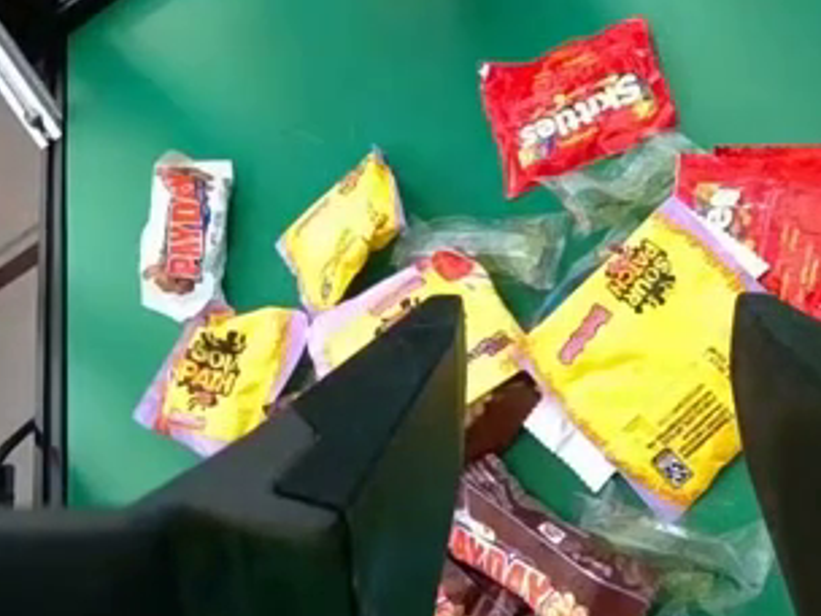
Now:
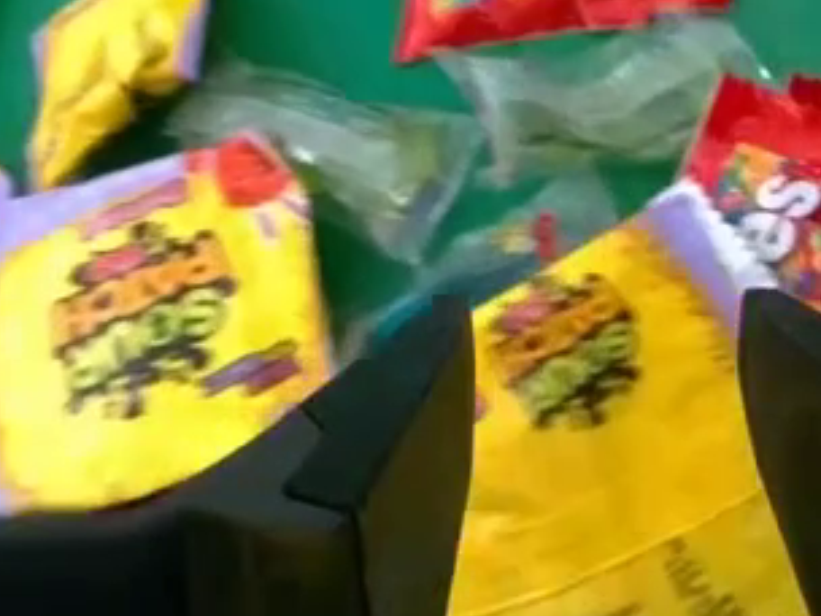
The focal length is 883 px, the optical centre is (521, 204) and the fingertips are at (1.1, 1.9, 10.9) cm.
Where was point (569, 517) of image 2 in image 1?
[661, 351]
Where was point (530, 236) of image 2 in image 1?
[607, 249]
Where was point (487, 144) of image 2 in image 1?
[573, 217]
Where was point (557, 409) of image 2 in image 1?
[643, 302]
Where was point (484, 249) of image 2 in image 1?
[585, 263]
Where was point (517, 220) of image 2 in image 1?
[598, 249]
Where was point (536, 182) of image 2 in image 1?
[603, 230]
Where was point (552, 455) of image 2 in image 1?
[645, 323]
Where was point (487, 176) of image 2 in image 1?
[578, 231]
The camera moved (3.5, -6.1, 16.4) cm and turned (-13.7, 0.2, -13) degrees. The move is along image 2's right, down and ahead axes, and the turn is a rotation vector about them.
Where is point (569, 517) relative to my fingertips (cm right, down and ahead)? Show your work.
In image 1: (661, 351)
Lens distortion: small
Without the rotation = (661, 351) rotated by (13.7, -0.2, 13) degrees = (643, 167)
Disparity in y = 167 − 517 = -350 px
Pixels from centre = 167 − 204 = -37 px
Depth = (focal length × move down − pixels from centre × move ahead) / disparity = (883 × (-6.1) − (-37) × 16.4) / (-350) = (-5386.3 − (-606.8)) / (-350) = -4779.5 / (-350) = 13.7 cm
Right of the camera = (x − centre x) × depth / focal length = (569 − 521) × 13.7 / 883 = 0.7 cm
Down from the camera = (y − centre y) × depth / focal length = (517 − 204) × 13.7 / 883 = 4.9 cm
Offset = (right, down, depth) − fingertips = (0.7, 4.9, 13.7) − (1.1, 1.9, 10.9) = (-0.4, 3.0, 2.8) cm
Is that point where the fingertips would close? no
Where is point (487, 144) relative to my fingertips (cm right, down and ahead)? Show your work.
In image 1: (573, 217)
Lens distortion: small
Without the rotation = (573, 217) rotated by (13.7, -0.2, 13) degrees = (591, 16)
Disparity in y = 16 − 144 = -128 px
Pixels from centre = 16 − 204 = -188 px
Depth = (focal length × move down − pixels from centre × move ahead) / disparity = (883 × (-6.1) − (-188) × 16.4) / (-128) = (-5386.3 − (-3083.2)) / (-128) = -2303.1 / (-128) = 18.0 cm
Right of the camera = (x − centre x) × depth / focal length = (487 − 521) × 18.0 / 883 = -0.7 cm
Down from the camera = (y − centre y) × depth / focal length = (144 − 204) × 18.0 / 883 = -1.2 cm
Offset = (right, down, depth) − fingertips = (-0.7, -1.2, 18.0) − (1.1, 1.9, 10.9) = (-1.8, -3.1, 7.1) cm
Is that point where the fingertips would close? no
